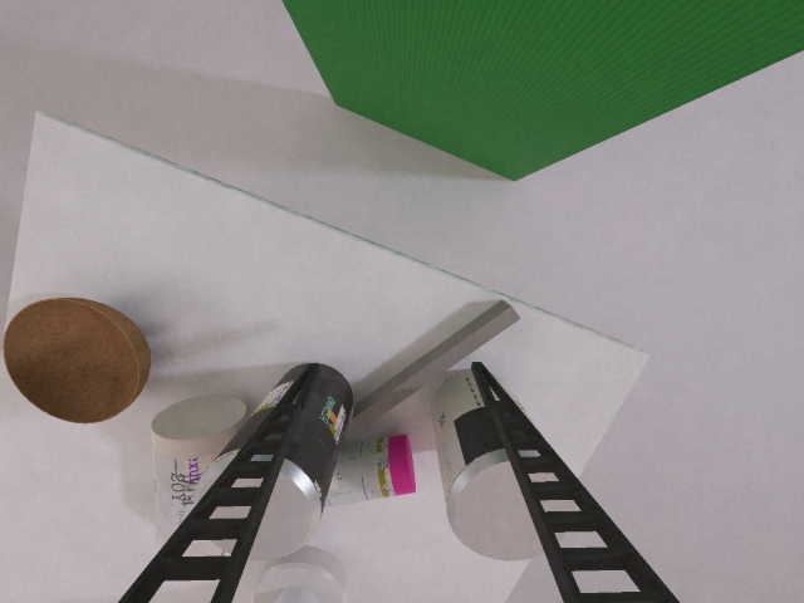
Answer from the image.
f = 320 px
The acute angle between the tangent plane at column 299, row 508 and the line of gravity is 90°.
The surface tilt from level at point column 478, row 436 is 90°.
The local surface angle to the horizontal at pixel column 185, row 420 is 90°.
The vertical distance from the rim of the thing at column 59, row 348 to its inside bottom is 3.5 centimetres.
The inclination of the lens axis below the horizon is 78°.
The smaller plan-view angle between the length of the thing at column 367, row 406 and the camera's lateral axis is 37°.
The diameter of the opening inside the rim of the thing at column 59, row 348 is 9.6 centimetres.
